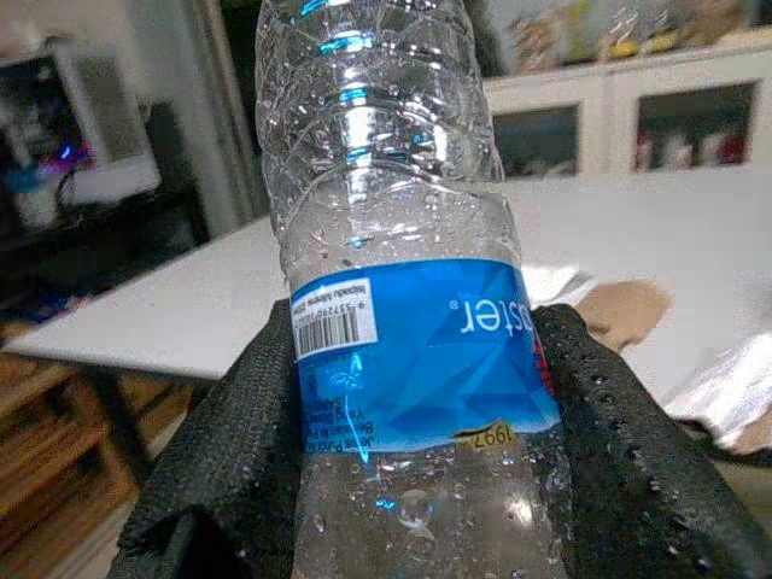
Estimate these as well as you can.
Do you know how wide the blue label is?
0.026 m
Length of the blue label?
0.037 m
Give the 3D distance separating the blue label seen at (419, 352) and the bottle seen at (436, 467).
0.016 m
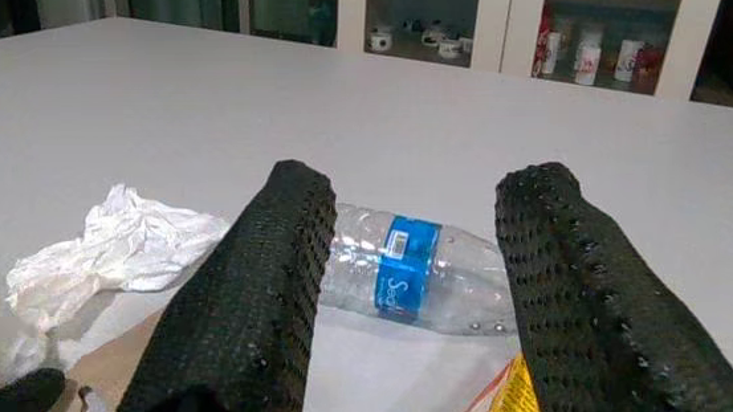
Give the 3D distance separating the bottle seen at (423, 273) and the blue label seen at (411, 239).
0.018 m
